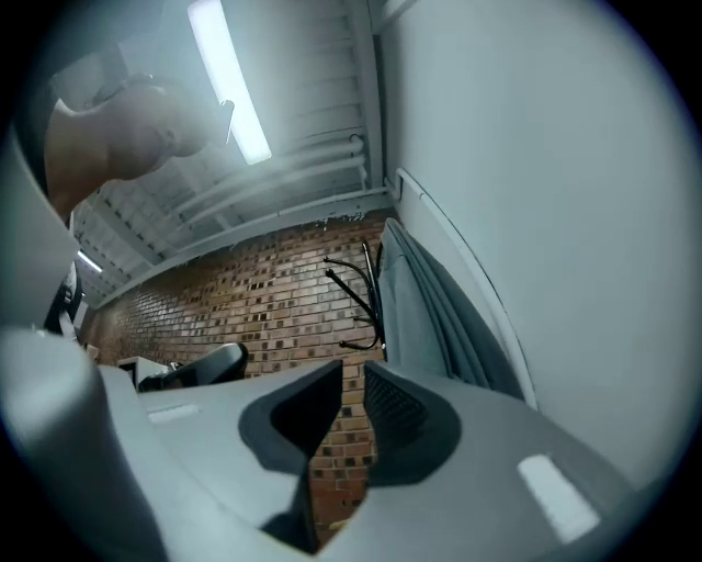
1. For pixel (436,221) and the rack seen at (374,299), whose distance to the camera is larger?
Pixel (436,221).
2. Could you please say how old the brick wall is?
Can't tell from the photo
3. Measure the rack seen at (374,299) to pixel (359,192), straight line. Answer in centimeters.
Roughly 104.4 cm.
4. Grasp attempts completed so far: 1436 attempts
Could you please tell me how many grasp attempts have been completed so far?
So far, 1436 grasp attempts have been completed.
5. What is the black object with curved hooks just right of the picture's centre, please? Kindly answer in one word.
Rack
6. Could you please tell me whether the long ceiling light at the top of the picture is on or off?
It is on
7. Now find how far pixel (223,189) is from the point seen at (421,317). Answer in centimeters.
Roughly 166.1 cm.
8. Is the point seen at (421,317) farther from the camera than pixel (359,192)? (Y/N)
N.
